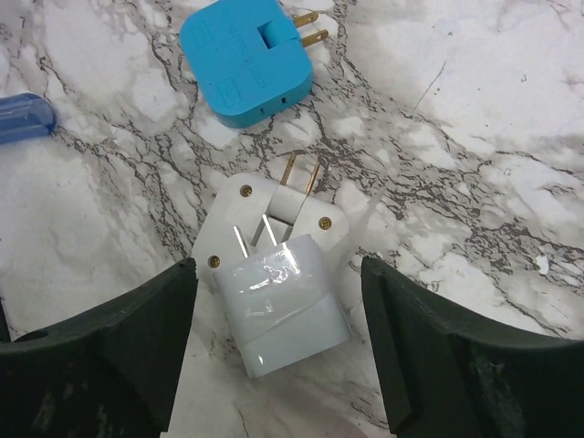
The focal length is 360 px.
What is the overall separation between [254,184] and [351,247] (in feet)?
0.184

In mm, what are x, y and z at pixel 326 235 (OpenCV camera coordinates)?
(14, 6, 161)

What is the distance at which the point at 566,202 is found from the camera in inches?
6.61

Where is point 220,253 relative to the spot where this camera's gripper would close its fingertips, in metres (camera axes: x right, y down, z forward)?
(-0.028, -0.005, 0.015)

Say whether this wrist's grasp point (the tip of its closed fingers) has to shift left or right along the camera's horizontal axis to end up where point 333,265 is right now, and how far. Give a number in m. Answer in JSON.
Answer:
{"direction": "right", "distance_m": 0.023}

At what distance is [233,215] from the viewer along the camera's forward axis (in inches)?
6.56

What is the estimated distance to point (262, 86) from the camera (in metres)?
0.175

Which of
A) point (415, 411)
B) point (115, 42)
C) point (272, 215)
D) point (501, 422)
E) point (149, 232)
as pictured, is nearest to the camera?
point (501, 422)

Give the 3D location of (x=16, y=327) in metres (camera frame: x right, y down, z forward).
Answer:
(-0.146, 0.055, 0.185)

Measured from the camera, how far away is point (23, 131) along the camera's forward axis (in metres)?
0.193

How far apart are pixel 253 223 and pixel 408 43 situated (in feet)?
0.417

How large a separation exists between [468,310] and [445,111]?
0.125 metres

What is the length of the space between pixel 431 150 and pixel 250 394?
0.485ft

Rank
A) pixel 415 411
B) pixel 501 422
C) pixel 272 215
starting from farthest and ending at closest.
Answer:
pixel 272 215
pixel 415 411
pixel 501 422

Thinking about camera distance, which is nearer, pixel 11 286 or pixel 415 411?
pixel 415 411

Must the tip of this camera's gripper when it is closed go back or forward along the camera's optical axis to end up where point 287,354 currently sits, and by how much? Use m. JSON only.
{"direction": "back", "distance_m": 0.022}

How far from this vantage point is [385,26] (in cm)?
19.2

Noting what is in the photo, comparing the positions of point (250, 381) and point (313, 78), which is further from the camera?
point (313, 78)

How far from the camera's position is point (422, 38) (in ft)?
0.620

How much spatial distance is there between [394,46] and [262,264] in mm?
140

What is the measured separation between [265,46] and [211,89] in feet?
0.115

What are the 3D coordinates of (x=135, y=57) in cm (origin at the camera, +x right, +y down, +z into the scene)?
(-9.2, -9.5, 20.5)

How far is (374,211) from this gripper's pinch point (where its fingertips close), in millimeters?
58

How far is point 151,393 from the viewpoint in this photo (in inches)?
4.04

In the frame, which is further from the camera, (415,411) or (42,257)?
(42,257)

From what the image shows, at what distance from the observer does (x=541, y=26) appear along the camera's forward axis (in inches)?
7.23

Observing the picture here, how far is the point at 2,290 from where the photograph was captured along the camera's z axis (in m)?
0.189
